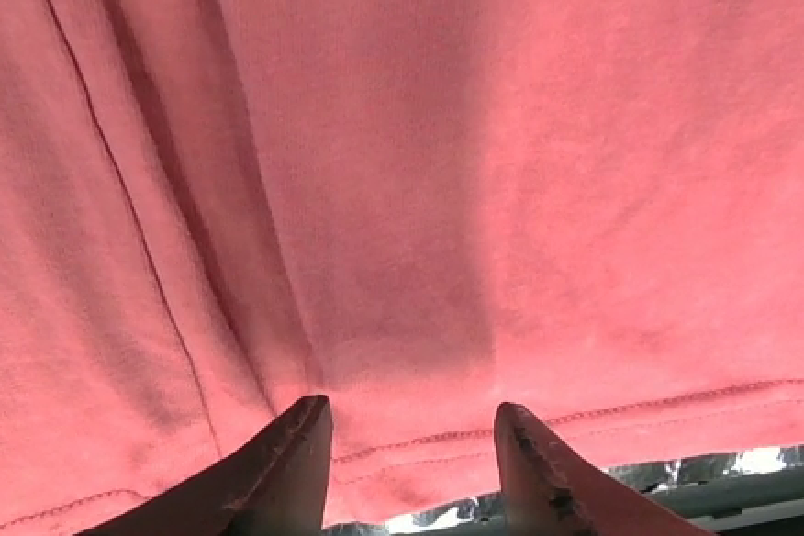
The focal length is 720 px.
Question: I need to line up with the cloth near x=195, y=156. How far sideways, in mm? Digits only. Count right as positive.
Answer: -38

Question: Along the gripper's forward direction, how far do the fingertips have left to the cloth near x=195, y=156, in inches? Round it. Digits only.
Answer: 1

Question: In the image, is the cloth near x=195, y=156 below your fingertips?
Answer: no

